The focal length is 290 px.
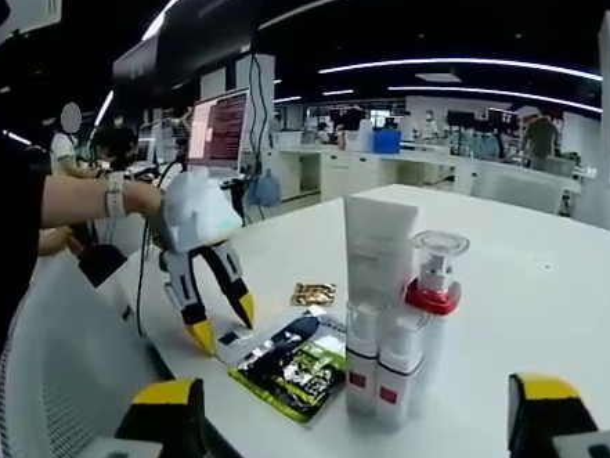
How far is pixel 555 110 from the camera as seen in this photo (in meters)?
3.31

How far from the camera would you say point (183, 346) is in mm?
330

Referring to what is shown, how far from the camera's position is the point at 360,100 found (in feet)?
17.12

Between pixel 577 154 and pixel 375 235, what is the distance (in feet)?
17.55

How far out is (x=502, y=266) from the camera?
464mm

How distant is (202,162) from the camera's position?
2.851 ft

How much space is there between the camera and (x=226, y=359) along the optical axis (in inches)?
12.16

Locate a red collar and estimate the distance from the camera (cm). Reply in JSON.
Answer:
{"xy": [435, 296], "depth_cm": 18.0}

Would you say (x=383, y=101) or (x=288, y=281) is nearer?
(x=288, y=281)

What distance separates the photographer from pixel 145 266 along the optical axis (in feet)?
1.88

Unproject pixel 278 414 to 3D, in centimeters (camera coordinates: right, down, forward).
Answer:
(-3.1, 17.0, 23.1)

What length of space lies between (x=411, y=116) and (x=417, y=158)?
2.87m

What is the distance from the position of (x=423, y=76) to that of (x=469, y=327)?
18.352 ft

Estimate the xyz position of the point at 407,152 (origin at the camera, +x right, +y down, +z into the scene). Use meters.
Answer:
(1.098, -0.856, 2.992)

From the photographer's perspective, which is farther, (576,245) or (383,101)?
(383,101)

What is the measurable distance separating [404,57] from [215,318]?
17.251ft

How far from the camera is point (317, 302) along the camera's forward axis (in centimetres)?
41.5
